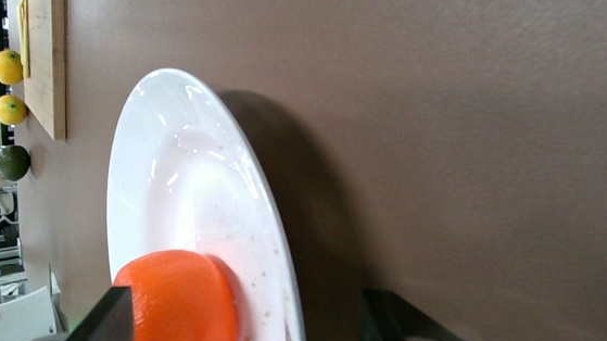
Prompt: what correction lines the end effector up with the plate at (188, 189)? horizontal and vertical
Measure in centimetres.
Response: 4.1 centimeters to the left, then 2.4 centimeters up

Prompt: How far in front of the tool tip does the plate at (188, 189) sit along the gripper's axis, ignoring sideways offset in centimetres?
Response: 9.4 centimeters

